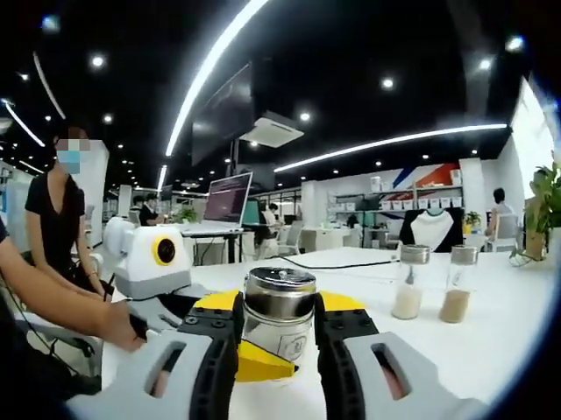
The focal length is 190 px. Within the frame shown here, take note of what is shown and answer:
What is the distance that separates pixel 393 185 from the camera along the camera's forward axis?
4484mm

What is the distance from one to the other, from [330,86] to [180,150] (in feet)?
12.560

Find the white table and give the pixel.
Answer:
(490, 340)

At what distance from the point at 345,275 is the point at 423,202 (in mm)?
4575

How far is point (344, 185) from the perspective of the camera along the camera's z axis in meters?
5.353

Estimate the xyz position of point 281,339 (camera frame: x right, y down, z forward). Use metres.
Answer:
(0.001, 0.075, 0.088)

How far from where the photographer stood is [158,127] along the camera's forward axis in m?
2.979

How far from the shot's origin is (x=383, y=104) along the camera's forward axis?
2.413 meters

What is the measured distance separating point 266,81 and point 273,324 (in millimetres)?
2897

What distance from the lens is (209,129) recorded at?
82.8 cm

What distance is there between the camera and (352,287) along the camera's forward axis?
39.5 centimetres

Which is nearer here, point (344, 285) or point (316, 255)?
point (344, 285)

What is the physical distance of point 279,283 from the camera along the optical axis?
3.74 inches

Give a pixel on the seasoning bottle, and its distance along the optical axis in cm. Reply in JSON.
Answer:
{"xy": [279, 317], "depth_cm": 9.0}

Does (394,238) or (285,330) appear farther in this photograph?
(394,238)

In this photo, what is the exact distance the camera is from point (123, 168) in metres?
4.348

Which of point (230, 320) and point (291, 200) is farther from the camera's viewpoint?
point (291, 200)

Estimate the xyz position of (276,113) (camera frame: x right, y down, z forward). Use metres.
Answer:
(-0.051, -1.763, 3.038)

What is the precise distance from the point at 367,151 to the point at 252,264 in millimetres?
4845
